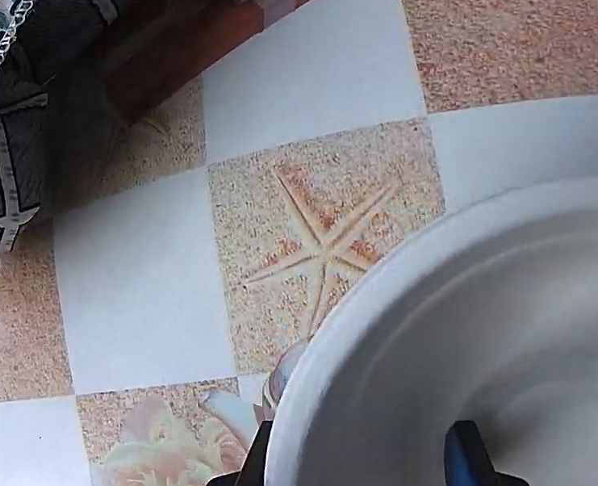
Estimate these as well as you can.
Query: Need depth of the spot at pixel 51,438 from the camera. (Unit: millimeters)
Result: 159
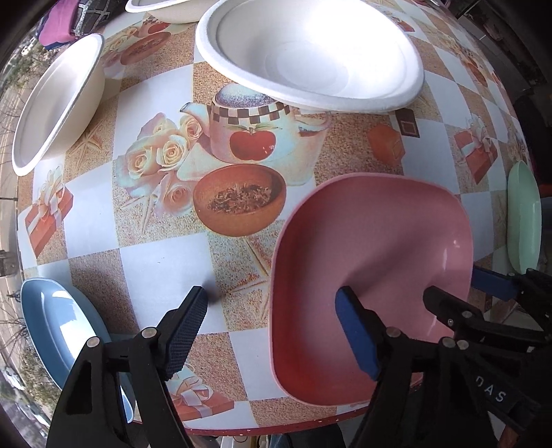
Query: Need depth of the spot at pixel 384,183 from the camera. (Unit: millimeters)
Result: 96
